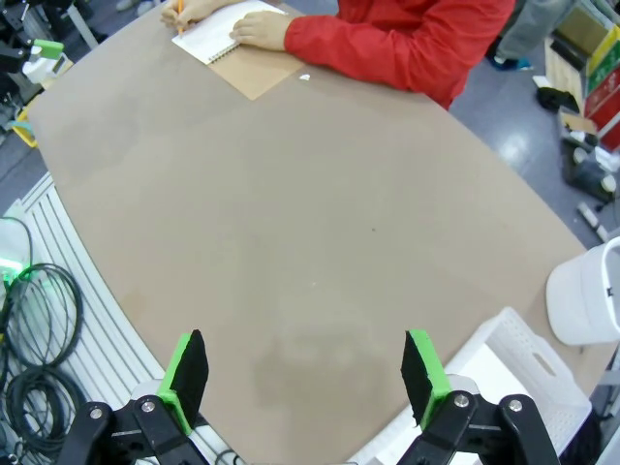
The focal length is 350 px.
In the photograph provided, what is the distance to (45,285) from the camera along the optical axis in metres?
0.610

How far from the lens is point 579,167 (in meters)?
1.407

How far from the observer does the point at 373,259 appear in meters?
0.471

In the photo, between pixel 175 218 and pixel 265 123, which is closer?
pixel 175 218

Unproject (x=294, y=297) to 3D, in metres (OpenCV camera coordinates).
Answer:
(-0.021, 0.074, 0.457)

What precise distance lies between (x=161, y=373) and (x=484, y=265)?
0.560 meters

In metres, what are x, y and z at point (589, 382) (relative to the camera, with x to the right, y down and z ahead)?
(0.445, 0.225, 0.400)

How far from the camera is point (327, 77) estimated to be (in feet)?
1.869

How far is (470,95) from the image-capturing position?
64.60 inches

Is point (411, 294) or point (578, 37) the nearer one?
point (411, 294)

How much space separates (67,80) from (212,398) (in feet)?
2.428

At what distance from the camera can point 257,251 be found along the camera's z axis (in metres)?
0.478

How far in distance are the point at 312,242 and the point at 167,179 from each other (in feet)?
0.823

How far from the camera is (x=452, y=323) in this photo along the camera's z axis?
442mm

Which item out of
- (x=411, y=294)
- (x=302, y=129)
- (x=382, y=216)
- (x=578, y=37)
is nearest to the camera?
(x=411, y=294)

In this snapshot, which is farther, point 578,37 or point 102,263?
point 578,37

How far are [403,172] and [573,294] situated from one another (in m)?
0.306

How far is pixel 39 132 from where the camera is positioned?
0.563 meters

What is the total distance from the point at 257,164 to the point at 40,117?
0.545m

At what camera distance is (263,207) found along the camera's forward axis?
0.497 meters

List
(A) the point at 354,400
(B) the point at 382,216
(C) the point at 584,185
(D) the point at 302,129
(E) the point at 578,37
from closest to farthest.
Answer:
(A) the point at 354,400
(B) the point at 382,216
(D) the point at 302,129
(C) the point at 584,185
(E) the point at 578,37

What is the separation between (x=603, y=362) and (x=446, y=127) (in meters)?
0.484

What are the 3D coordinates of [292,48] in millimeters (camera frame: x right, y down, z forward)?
(-33, -336, 551)
